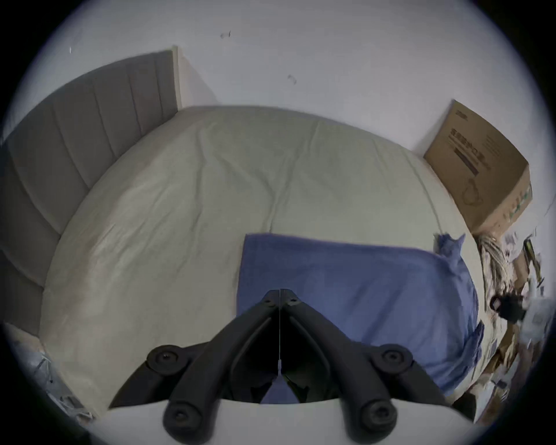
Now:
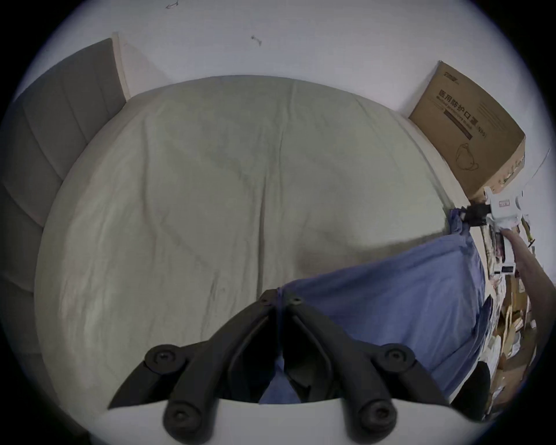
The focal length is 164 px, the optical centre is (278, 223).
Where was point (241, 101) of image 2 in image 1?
[274, 131]
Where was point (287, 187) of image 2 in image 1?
[297, 196]
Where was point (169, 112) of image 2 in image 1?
[218, 129]
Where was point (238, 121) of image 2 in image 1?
[270, 147]
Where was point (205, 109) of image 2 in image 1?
[246, 133]
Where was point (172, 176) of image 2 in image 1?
[220, 176]
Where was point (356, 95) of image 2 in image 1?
[373, 133]
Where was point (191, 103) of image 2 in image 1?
[235, 125]
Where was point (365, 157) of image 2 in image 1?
[363, 184]
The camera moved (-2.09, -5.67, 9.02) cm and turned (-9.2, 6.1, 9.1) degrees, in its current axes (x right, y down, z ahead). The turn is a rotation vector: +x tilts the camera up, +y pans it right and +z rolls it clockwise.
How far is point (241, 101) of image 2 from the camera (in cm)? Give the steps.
Match in image 1: (274, 131)
Lens distortion: too large to triangulate
Estimated depth ≈ 33.0 cm
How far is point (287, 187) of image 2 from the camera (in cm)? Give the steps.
Match in image 1: (297, 196)
Lens distortion: small
With the camera's turn undone = (297, 196) rotated by (9.2, -6.1, -9.1) degrees = (273, 167)
Disparity in y = 167 − 187 = -20 px
Pixels from centre = 167 − 223 = -56 px
Depth = (focal length × move down − pixels from centre × move ahead) / disparity = (164 × (-5.67) − (-56) × 9.02) / (-20) = (-929.88 − (-505.12)) / (-20) = -424.76 / (-20) = 21.2 cm
